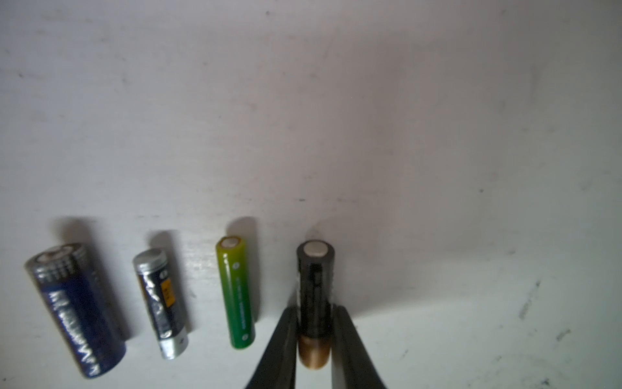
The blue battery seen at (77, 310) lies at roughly 7.3 cm from the camera.
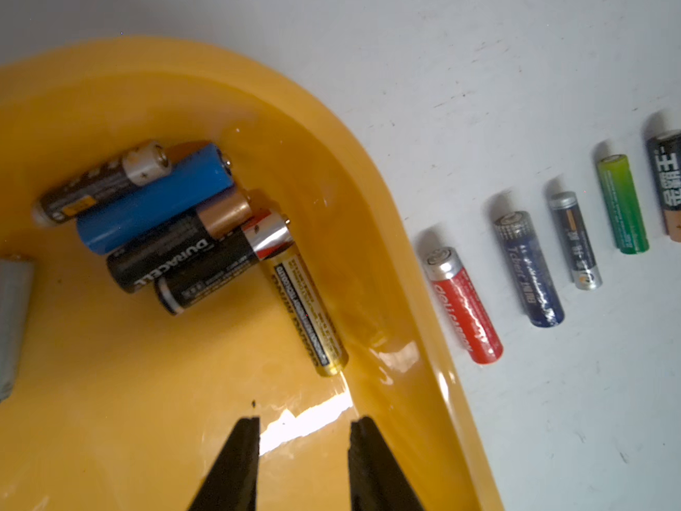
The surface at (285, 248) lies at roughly 12.2 cm from the camera.
